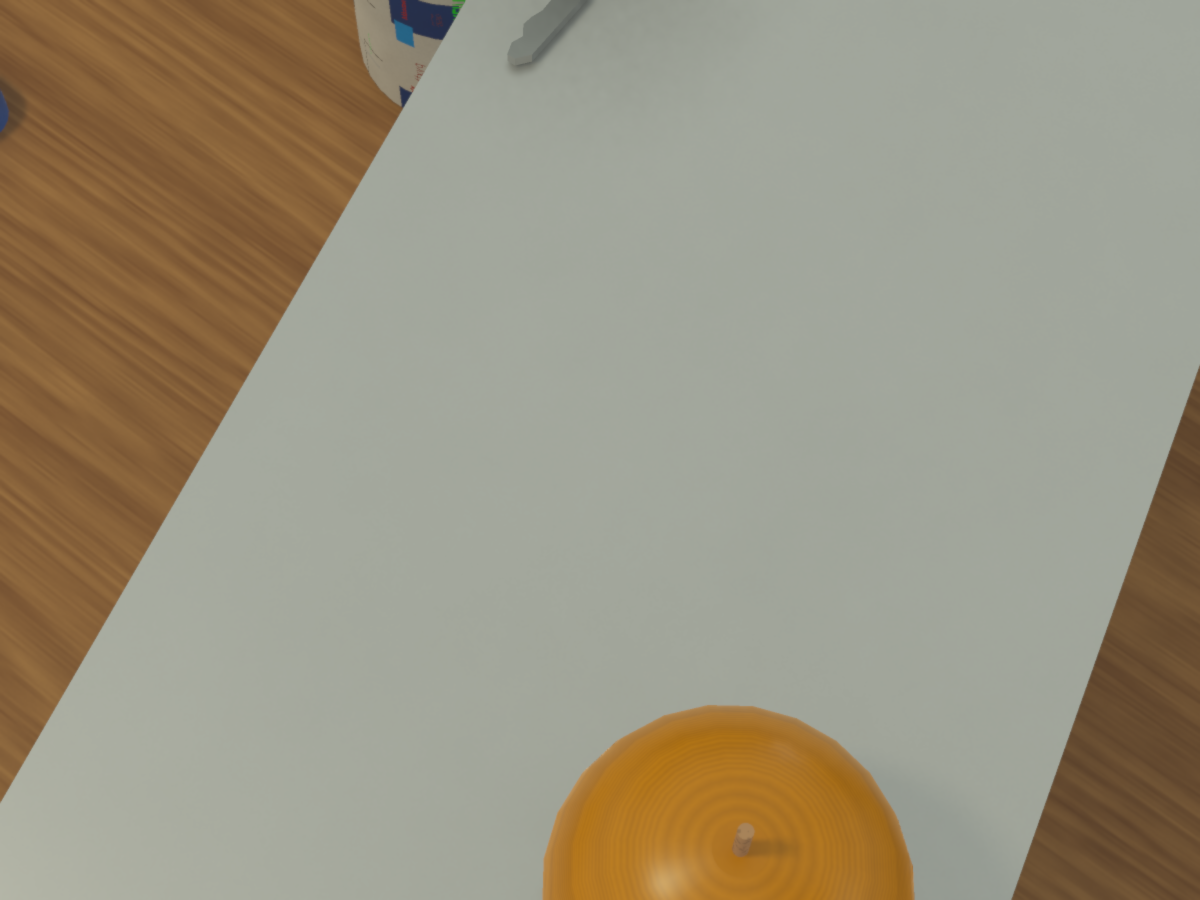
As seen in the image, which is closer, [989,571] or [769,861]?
[769,861]

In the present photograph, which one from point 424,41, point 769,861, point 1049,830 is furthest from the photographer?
point 424,41

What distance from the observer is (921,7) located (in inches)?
17.52

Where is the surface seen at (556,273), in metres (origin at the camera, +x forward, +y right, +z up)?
(0.415, -0.009, 0.036)

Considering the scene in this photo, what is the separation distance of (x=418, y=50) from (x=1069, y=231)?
0.932 feet

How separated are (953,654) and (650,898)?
0.322 feet

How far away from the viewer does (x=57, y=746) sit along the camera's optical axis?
371 mm

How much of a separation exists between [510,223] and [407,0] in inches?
8.95

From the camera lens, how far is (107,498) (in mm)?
624

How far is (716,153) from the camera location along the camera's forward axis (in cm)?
42.8

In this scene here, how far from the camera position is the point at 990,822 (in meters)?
0.368

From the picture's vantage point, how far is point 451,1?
0.620 meters

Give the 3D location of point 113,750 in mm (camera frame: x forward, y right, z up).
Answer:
(371, -88, -54)

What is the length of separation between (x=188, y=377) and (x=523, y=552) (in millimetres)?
282

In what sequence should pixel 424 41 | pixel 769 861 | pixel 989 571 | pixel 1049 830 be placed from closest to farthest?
pixel 769 861, pixel 989 571, pixel 1049 830, pixel 424 41

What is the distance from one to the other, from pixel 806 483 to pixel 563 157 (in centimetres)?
8.8

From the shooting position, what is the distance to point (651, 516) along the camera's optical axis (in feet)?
1.287

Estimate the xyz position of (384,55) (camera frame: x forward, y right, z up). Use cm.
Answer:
(66.1, -7.0, 12.7)

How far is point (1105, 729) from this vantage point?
0.598 m

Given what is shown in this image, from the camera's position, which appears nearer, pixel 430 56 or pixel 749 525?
pixel 749 525

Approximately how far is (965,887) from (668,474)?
95 millimetres

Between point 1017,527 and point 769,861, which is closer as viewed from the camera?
point 769,861

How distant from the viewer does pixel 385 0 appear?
63.2 cm
